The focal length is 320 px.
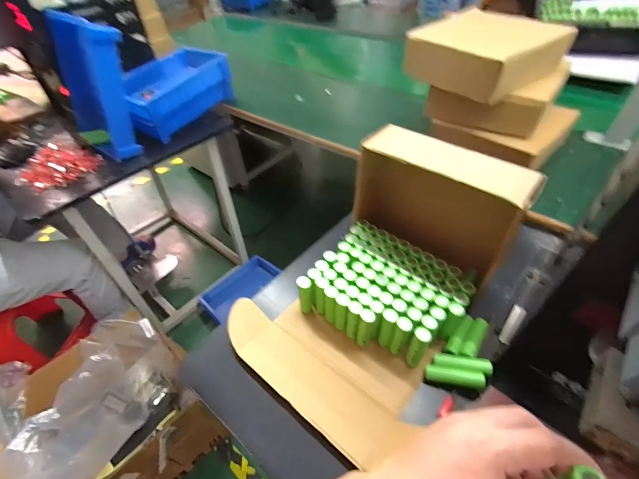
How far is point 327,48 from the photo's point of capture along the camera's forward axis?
198.3 cm

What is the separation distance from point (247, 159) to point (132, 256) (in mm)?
815

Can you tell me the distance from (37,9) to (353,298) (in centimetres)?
93.4

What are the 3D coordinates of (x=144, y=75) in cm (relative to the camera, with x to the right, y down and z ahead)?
(-48.8, -45.3, 90.7)

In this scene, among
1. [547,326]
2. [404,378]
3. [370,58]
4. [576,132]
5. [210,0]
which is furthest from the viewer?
[370,58]

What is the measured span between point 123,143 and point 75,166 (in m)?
0.127

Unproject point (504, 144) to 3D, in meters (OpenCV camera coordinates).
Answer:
(0.344, -0.175, 0.620)

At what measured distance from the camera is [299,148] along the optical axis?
210.7cm

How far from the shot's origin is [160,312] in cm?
131.0

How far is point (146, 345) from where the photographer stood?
1014 mm

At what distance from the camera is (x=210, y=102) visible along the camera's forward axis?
997mm

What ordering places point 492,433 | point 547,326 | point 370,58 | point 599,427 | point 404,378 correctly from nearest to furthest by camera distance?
point 599,427 → point 492,433 → point 547,326 → point 404,378 → point 370,58

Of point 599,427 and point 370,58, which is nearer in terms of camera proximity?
point 599,427

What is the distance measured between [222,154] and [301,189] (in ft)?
1.854

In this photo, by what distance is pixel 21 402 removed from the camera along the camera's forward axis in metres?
0.772

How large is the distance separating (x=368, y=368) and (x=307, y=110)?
2.175 m

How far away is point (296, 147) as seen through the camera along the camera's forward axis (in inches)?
82.61

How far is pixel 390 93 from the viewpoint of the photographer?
222.9 cm

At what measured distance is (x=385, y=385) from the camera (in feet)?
1.340

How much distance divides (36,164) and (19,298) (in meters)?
0.393

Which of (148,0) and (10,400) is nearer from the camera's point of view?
(10,400)

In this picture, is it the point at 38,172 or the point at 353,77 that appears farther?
the point at 353,77

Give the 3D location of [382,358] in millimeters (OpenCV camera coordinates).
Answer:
(85, 162, 437)
